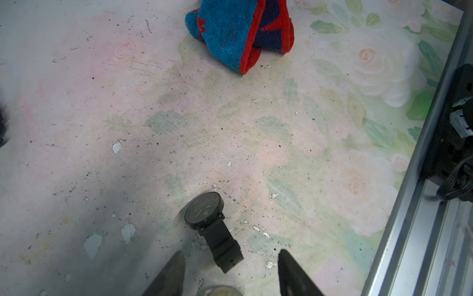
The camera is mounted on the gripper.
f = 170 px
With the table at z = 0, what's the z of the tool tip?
3.2 inches

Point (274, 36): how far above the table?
1.2 inches

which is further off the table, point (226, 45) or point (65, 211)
point (226, 45)

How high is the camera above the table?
7.4 inches

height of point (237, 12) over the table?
2.1 inches

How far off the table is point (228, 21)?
1.8 inches

